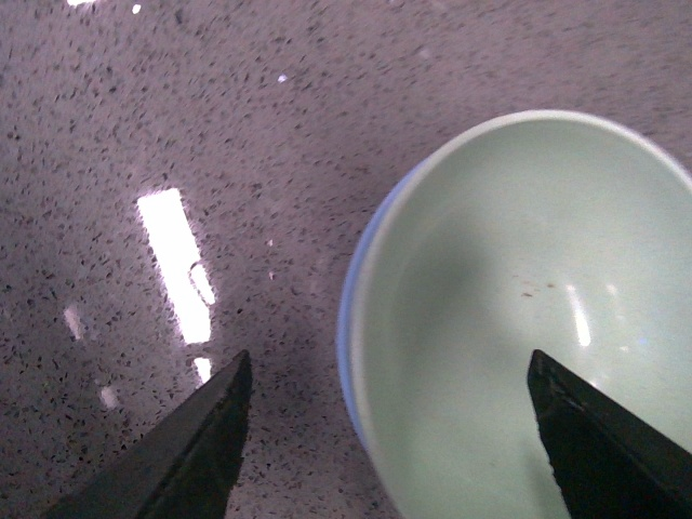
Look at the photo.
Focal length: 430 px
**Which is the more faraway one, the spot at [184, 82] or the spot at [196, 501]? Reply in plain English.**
That would be the spot at [184, 82].

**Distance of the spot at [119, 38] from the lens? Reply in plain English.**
It's 0.17 m away.

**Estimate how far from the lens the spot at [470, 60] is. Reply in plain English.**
Roughly 0.19 m from the viewpoint.

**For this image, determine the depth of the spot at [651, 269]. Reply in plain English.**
0.15 m or so.

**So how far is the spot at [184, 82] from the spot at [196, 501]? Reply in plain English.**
It comes to 0.15 m.

